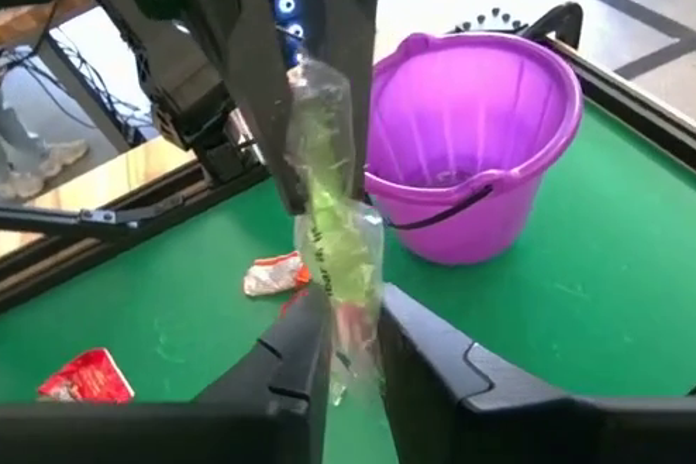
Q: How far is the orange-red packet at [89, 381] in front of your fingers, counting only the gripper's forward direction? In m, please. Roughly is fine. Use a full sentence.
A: For the fingertips to be even with the orange-red packet at [89, 381], the arm must advance 0.25 m.
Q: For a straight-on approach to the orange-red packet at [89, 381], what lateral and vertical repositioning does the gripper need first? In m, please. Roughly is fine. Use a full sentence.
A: Relative to where the gripper currently aims, the orange-red packet at [89, 381] lies 0.22 m left and 0.23 m down.
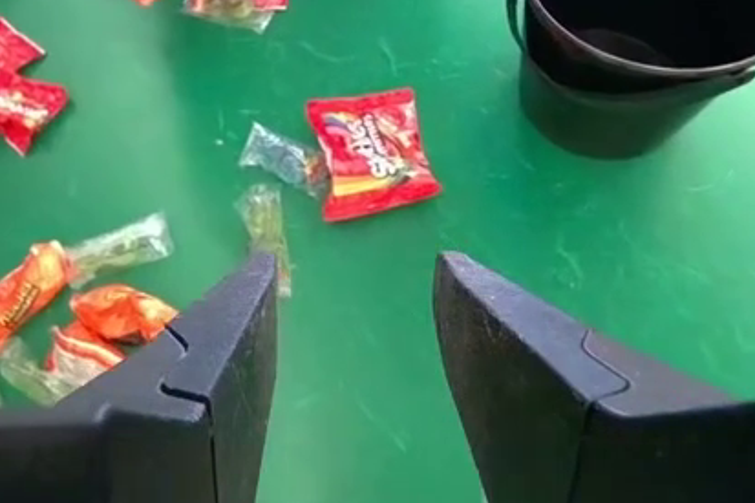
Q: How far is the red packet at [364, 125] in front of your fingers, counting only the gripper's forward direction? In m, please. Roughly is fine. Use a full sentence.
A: For the fingertips to be even with the red packet at [364, 125], the arm must advance 0.31 m.
